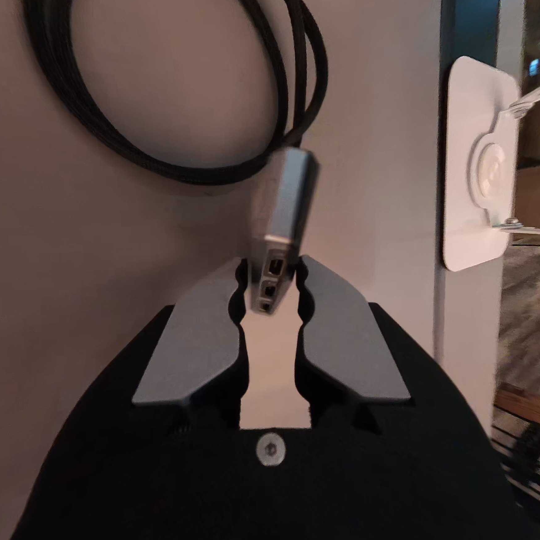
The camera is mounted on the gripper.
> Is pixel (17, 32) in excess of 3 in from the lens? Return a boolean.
true
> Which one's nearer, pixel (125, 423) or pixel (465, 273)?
pixel (125, 423)
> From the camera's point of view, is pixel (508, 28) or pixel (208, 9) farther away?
pixel (508, 28)
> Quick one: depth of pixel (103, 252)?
about 5.2 in
